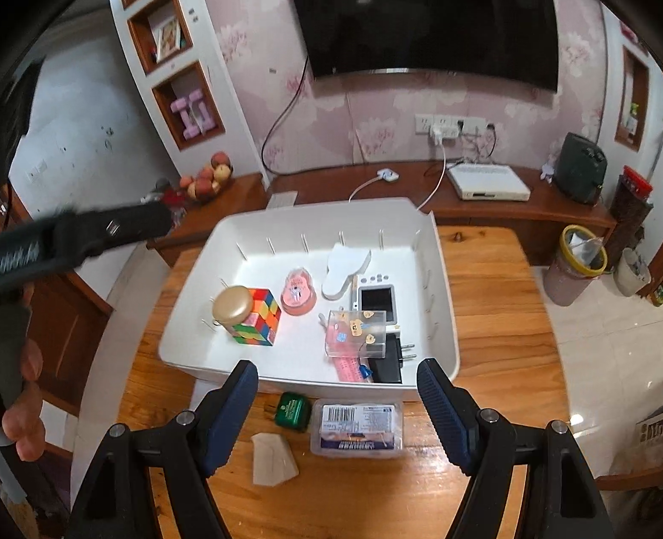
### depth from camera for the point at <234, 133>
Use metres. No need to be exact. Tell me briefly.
Roughly 0.99 m from the viewpoint.

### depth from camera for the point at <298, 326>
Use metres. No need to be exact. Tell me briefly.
Roughly 0.33 m from the viewpoint.

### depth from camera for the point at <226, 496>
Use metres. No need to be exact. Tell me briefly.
Roughly 0.19 m from the viewpoint.

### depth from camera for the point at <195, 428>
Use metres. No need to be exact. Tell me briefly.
Roughly 0.06 m from the viewpoint.

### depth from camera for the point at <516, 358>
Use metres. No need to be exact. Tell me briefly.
Roughly 0.24 m from the viewpoint.

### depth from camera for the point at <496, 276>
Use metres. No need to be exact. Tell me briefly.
Roughly 0.32 m from the viewpoint.

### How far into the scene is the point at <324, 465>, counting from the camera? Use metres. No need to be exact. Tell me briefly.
Maybe 0.21 m.

